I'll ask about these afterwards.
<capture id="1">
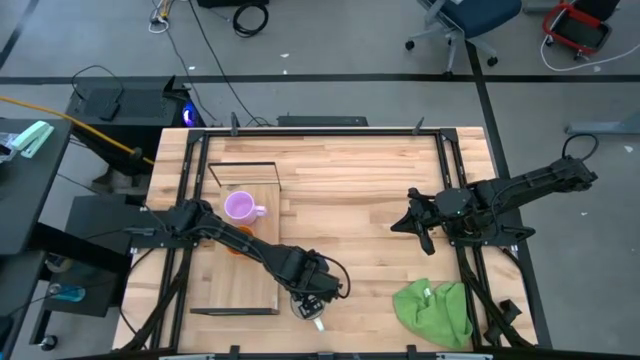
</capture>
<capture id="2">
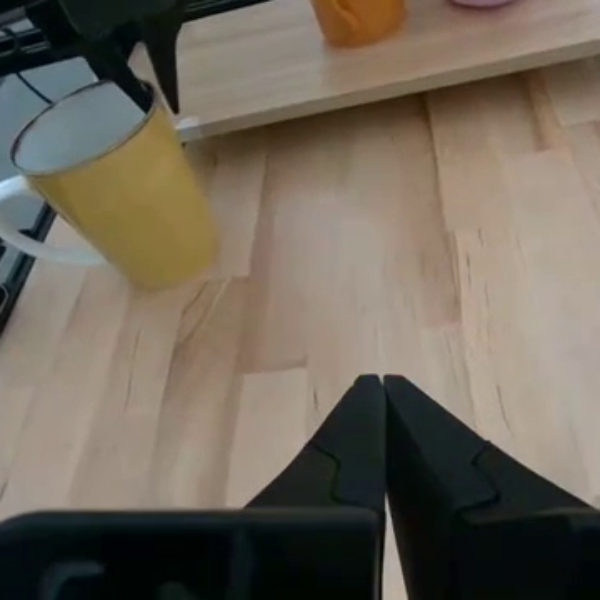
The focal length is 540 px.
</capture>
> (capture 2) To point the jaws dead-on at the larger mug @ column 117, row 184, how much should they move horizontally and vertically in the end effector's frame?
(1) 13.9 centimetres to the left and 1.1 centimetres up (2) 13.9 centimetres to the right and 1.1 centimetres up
1
